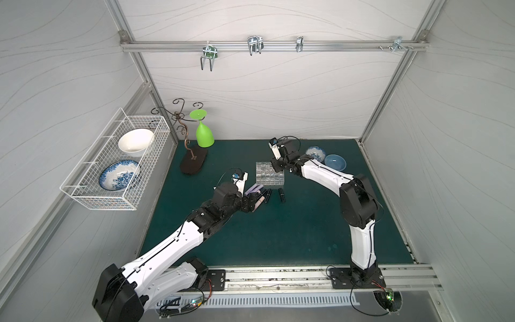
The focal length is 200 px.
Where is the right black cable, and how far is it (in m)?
(326, 270), 0.744 m
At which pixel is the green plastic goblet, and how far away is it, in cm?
(205, 138), 94.4 cm
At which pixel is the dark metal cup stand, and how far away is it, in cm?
(192, 163), 110.1 cm
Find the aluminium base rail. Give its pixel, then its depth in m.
(239, 281), 0.757 m
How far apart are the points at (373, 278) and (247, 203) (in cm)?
56.4
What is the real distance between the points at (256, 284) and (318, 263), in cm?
26.0
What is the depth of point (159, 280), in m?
0.529
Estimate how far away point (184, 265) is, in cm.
63.0
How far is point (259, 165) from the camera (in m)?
1.074
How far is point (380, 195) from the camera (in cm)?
100.9
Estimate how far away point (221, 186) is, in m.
0.593
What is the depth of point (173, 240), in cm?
48.5
